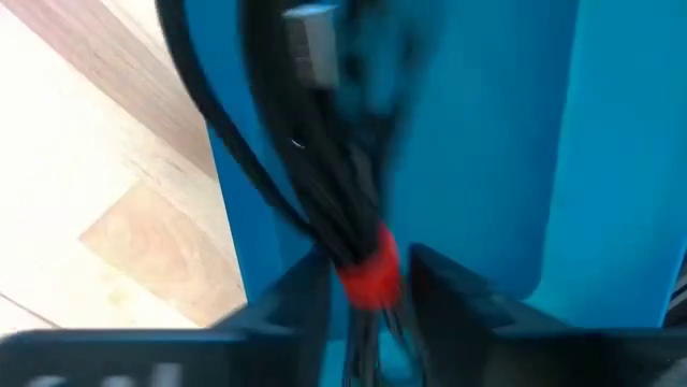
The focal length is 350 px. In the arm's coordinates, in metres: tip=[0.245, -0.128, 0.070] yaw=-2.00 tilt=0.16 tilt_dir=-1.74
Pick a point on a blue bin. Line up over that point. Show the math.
Blue bin: pixel (538, 187)
Going straight down, the gripper lands at: (375, 254)
Gap right in the picture ≈ 0.126 m
Gap up in the picture ≈ -0.011 m, ignoring height (the point only appears above the landing spot because of the viewpoint)
Picture right, in the arm's axes = (cos(yaw), sin(yaw)) = (cos(-2.00), sin(-2.00)) = (-0.416, -0.909)
Picture up, in the arm's axes = (-sin(yaw), cos(yaw)) = (0.909, -0.416)
Move = gap right · picture right + gap up · picture up = 0.126 · (-0.416, -0.909) + (-0.011) · (0.909, -0.416) = (-0.062, -0.110) m
Target = tip + move = (0.245, -0.128) + (-0.062, -0.110) = (0.183, -0.238) m
Distance to move = √((-0.062)² + (-0.110)²) = 0.126 m
Already lined up (within 0.02 m)? 0.126 ≥ 0.02, so no
